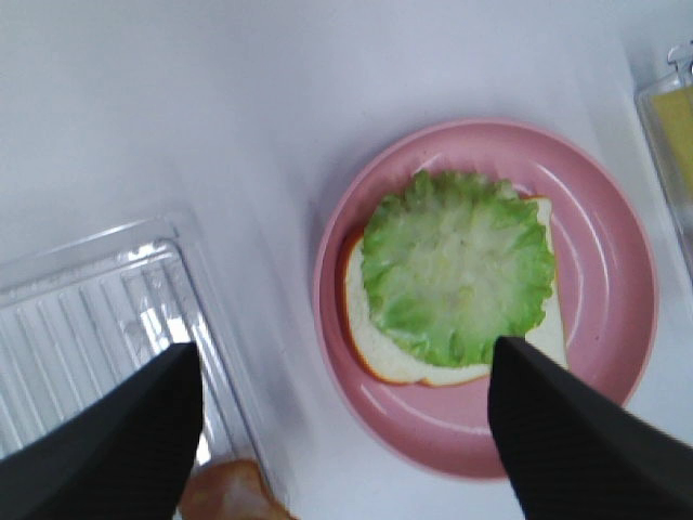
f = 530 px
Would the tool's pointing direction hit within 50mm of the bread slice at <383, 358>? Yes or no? no
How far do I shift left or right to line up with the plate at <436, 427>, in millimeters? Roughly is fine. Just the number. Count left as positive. -58
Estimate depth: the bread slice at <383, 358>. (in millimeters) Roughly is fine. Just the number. 298
